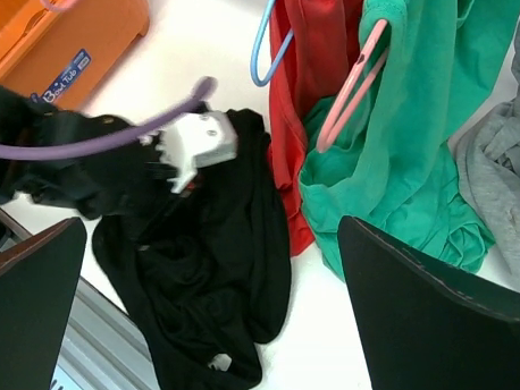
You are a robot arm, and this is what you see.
the grey garment at (516, 159) offset left or right of the gripper: 0.30 meters right.
lateral correction for the green garment at (360, 185): Right.
the grey garment at (516, 159) forward offset from the fingertips along the tool axis: 0.21 meters.
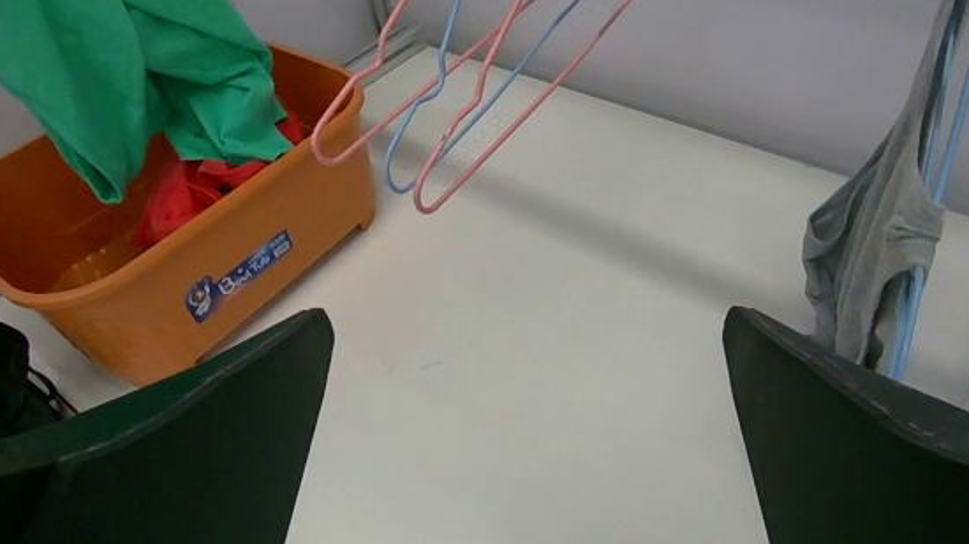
the grey garment at (894, 236) offset left or right of the gripper: 0.17 meters right.
the grey garment at (894, 236) forward offset from the fingertips along the tool axis: 0.12 meters.
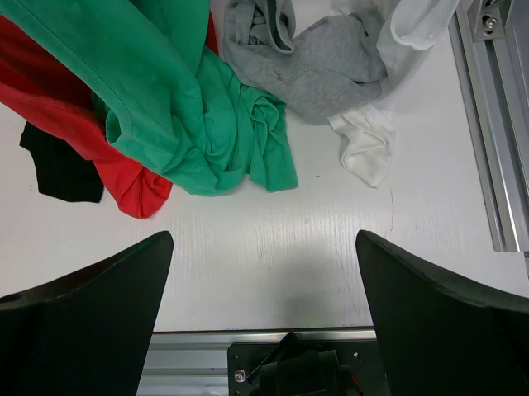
the grey garment at (326, 72) offset left or right of the gripper: 0.07 meters right.
the grey garment at (326, 72) forward offset from the fingertips along the tool axis: 0.27 meters.
